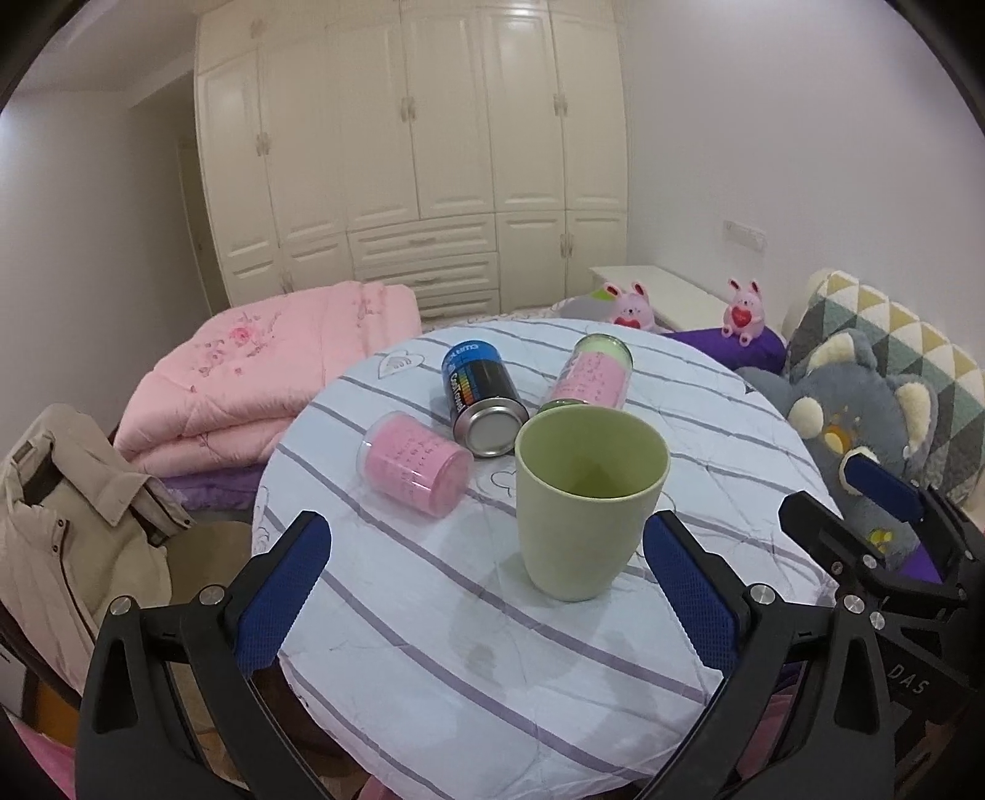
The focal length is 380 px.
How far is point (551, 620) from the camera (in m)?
0.200
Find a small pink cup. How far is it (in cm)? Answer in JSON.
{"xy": [416, 462], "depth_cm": 26.0}
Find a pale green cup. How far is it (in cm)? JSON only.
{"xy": [588, 502], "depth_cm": 15.3}
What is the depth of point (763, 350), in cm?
76.7
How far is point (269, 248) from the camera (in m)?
1.711
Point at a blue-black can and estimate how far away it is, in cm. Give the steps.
Location: (484, 400)
Opposite edges: (450, 414), (513, 383)
Size in the image = √((513 - 450)² + (414 - 383)²) = 70 px
Real size ≈ 6.0 cm
Depth = focal length · real size / size in the image = 380 · 6.0 / 70 = 32.6 cm
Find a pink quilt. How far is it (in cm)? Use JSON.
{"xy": [259, 388], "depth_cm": 78.9}
